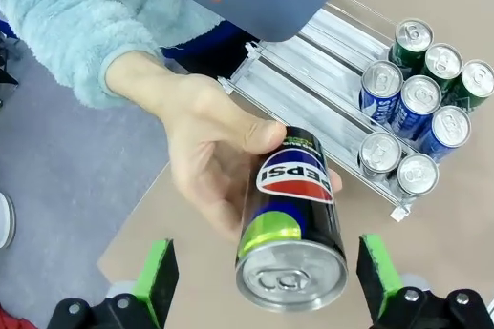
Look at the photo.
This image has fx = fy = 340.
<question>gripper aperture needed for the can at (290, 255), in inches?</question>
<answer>about 1.7in</answer>
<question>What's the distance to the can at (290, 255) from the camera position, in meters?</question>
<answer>about 0.137m</answer>
